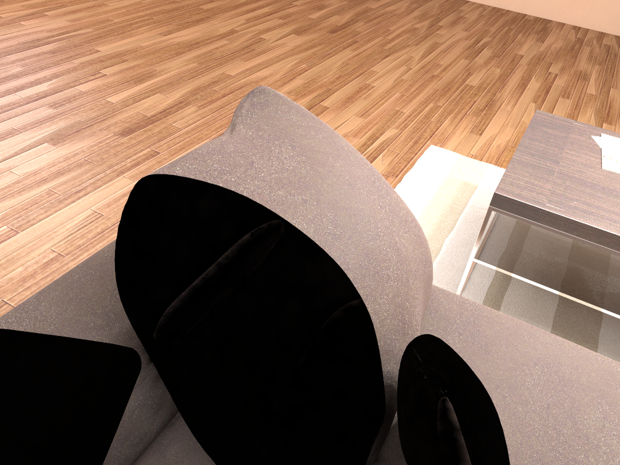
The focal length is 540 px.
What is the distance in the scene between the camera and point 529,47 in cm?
515

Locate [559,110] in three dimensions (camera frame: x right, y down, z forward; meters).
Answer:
(1.83, -0.90, 3.94)

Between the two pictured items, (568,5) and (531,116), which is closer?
(531,116)

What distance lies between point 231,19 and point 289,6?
2.63 ft

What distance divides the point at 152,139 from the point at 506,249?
6.33ft

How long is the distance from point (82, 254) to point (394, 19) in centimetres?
435

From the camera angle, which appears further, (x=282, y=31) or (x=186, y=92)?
(x=282, y=31)

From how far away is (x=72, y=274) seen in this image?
983 millimetres

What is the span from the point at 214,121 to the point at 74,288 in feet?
7.77

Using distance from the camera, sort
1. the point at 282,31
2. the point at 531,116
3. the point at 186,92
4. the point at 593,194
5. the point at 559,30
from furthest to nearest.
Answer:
the point at 559,30, the point at 282,31, the point at 531,116, the point at 186,92, the point at 593,194

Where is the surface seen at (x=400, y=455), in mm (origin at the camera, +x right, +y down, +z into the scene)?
(161, 396, 957)

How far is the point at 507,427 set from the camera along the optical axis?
103 centimetres

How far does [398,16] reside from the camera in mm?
5534

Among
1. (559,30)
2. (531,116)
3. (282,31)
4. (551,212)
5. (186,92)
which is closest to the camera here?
(551,212)

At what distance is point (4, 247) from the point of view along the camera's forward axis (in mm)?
2123

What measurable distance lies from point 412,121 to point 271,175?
274 cm

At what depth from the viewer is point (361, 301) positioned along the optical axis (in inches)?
51.0

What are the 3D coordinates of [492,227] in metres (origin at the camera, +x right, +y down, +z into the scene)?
(0.72, -0.02, 2.13)

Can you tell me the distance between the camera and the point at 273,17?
16.4ft

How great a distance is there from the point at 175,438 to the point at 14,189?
1921mm

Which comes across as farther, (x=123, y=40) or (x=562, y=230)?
(x=123, y=40)

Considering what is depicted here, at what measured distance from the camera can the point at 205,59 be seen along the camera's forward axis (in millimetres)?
3977

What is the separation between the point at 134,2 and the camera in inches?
193
